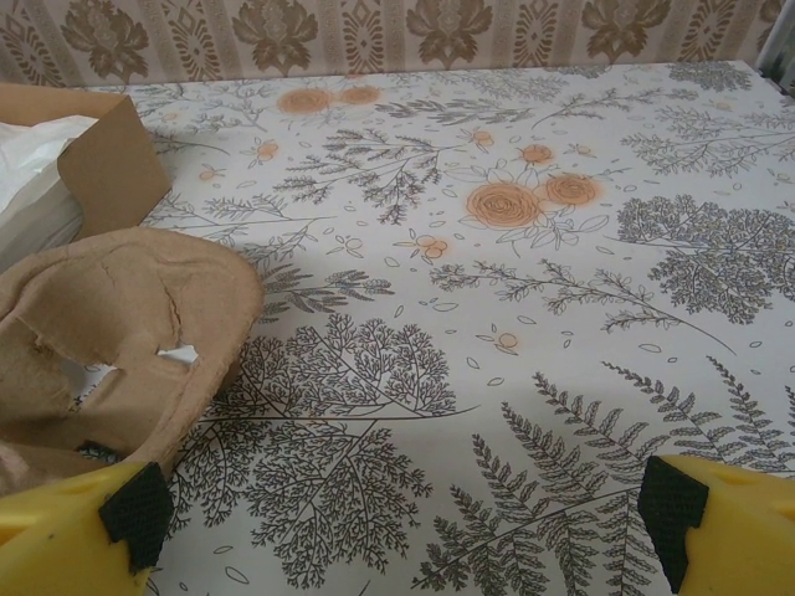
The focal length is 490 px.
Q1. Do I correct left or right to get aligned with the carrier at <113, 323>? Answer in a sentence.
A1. The carrier at <113, 323> lies to the gripper's left.

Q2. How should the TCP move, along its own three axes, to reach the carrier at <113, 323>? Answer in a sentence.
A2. It's 4.8in left, 0.9in down and 4.4in forward in the gripper's frame.

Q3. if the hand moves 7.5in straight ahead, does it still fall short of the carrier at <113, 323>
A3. Nope.

